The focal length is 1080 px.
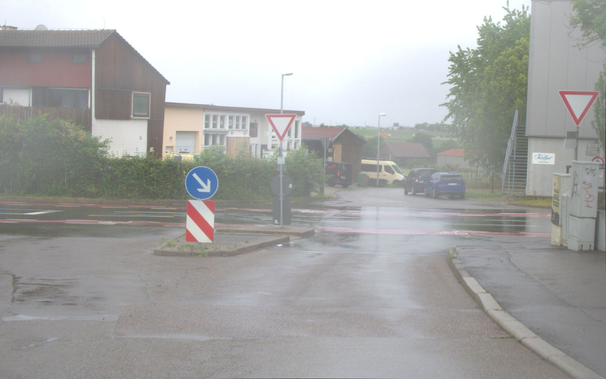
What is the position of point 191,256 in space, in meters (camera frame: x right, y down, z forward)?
(-1.94, 1.24, 19.15)

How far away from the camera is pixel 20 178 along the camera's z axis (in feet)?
159

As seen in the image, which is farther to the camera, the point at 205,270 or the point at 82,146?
the point at 82,146

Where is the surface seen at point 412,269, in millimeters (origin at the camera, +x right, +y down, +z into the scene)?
(1734, 1303, 16875)

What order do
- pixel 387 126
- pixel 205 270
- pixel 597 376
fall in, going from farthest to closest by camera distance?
pixel 387 126 → pixel 205 270 → pixel 597 376

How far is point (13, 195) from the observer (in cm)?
4659

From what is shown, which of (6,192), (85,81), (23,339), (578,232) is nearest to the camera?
(23,339)

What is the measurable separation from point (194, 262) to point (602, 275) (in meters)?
6.24

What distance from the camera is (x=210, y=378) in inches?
313

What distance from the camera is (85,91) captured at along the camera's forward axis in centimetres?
5821

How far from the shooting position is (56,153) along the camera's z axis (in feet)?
158

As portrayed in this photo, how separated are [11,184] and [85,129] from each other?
13.4 ft

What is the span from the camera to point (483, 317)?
11541 millimetres

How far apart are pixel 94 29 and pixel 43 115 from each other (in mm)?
5454

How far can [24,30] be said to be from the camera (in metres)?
59.6

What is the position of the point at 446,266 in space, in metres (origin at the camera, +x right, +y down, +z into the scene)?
(2.38, 1.31, 17.68)

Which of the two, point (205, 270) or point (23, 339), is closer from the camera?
point (23, 339)

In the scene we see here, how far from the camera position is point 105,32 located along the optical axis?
188 feet

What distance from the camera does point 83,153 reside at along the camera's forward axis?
157 ft

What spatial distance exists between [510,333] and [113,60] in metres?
48.2

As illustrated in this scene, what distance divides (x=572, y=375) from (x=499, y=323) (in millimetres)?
3001

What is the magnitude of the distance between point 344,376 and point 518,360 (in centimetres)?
176

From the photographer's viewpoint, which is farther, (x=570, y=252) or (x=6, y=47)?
(x=6, y=47)
